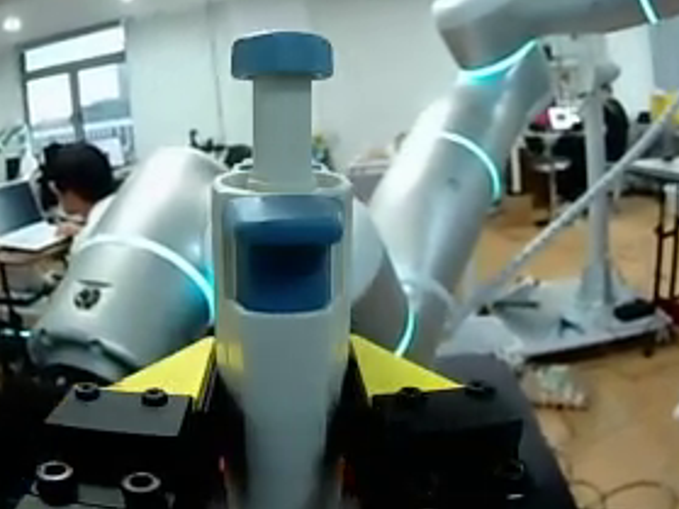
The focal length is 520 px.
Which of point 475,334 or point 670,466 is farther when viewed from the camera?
point 475,334

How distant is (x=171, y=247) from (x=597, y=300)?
8.028 ft

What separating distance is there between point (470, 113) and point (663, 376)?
6.263 feet

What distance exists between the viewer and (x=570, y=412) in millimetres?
1734

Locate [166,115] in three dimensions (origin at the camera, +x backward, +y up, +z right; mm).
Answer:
(-5169, 1455, -1847)

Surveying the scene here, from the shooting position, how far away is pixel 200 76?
507.4 cm

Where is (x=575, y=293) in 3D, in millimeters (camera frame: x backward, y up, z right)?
(-2468, -244, 1208)

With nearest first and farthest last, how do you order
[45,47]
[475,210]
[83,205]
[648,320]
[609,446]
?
[475,210] < [609,446] < [83,205] < [648,320] < [45,47]

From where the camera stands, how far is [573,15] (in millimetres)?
439

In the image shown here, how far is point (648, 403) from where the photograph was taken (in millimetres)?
1657

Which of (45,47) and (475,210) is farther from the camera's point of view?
(45,47)

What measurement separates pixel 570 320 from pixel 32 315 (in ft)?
8.678

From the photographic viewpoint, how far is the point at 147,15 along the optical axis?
4898 millimetres

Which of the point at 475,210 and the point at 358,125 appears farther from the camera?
the point at 358,125

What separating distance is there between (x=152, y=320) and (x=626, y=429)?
180.1cm

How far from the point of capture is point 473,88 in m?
0.498

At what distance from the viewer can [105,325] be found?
25.0cm

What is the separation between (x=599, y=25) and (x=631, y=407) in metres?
1.692

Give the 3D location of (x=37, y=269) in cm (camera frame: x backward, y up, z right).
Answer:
(-285.9, -16.6, -186.7)

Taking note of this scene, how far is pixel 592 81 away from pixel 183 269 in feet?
7.024

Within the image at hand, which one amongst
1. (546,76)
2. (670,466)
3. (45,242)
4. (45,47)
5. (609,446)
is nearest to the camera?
(546,76)

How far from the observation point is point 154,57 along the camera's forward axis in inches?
197.26

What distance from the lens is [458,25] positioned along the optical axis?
498 mm
